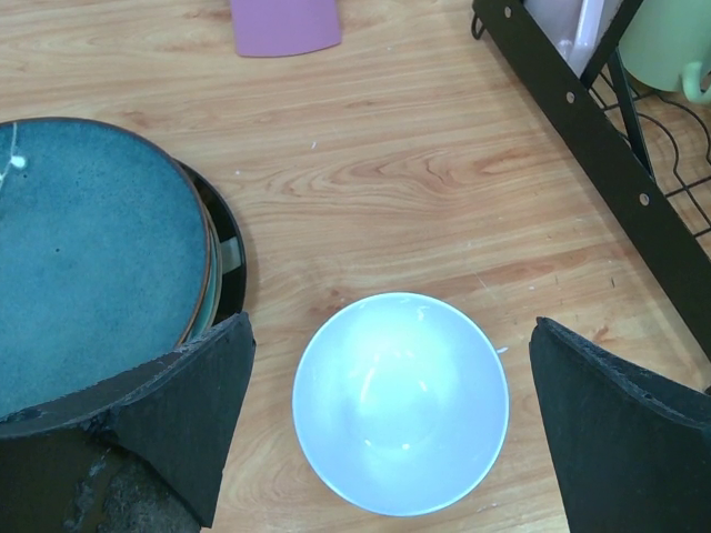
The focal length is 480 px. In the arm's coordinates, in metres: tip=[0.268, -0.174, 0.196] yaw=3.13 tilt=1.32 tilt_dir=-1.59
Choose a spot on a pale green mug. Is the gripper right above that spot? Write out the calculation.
Pale green mug: pixel (683, 36)
Going straight down, the gripper lands at: (375, 408)
Error right in the picture ≈ 0.227 m
Error up in the picture ≈ 0.273 m
Picture right, in the arm's axes = (cos(yaw), sin(yaw)) = (cos(3.13), sin(3.13)) = (-1.000, 0.012)
Picture up, in the arm's axes = (-sin(yaw), cos(yaw)) = (-0.012, -1.000)
Move = error right * picture right + error up * picture up = 0.227 * (-1.000, 0.012) + 0.273 * (-0.012, -1.000) = (-0.230, -0.270) m
Goal = tip + move = (0.268, -0.174) + (-0.230, -0.270) = (0.038, -0.444) m
Length of the move = sqrt((-0.230)^2 + (-0.270)^2) = 0.355 m
Lined up (within 0.02 m)? 0.355 >= 0.02, so no
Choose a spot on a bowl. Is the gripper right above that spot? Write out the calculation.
Bowl: pixel (399, 385)
Going straight down, the gripper lands at: (375, 408)
Error right in the picture ≈ 0.015 m
Error up in the picture ≈ 0.015 m
Picture right, in the arm's axes = (cos(yaw), sin(yaw)) = (cos(3.13), sin(3.13)) = (-1.000, 0.012)
Picture up, in the arm's axes = (-sin(yaw), cos(yaw)) = (-0.012, -1.000)
Move = error right * picture right + error up * picture up = 0.015 * (-1.000, 0.012) + 0.015 * (-0.012, -1.000) = (-0.015, -0.015) m
Goal = tip + move = (0.268, -0.174) + (-0.015, -0.015) = (0.253, -0.189) m
Length of the move = sqrt((-0.015)^2 + (-0.015)^2) = 0.021 m
Lined up (within 0.02 m)? 0.021 >= 0.02, so no
